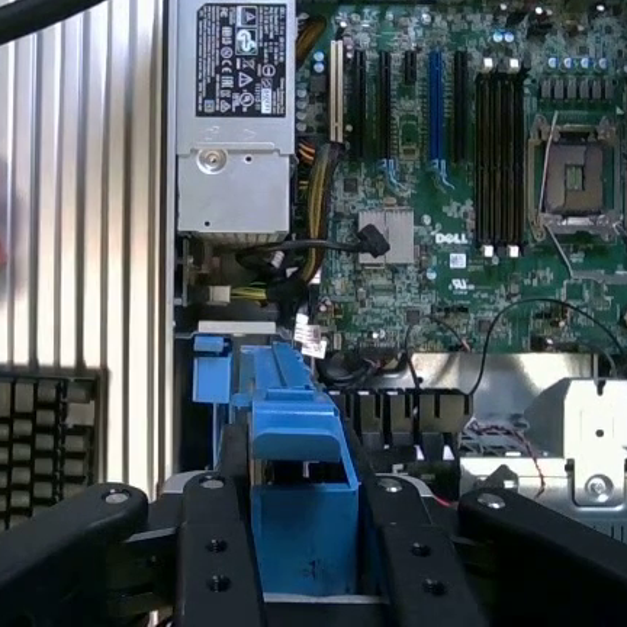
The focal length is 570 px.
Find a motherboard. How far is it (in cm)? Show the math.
Pixel: (504, 126)
Edges: (486, 0), (496, 313)
Span in pixels = √((496 - 486)² + (313 - 0)²) = 313 px
Real span ≈ 26.0 cm
Distance from the camera = focal length · real span / span in pixels = 570 · 26.0 / 313 = 47.3 cm
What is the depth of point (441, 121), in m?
0.462
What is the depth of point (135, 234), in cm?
49.3
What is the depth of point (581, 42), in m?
0.468
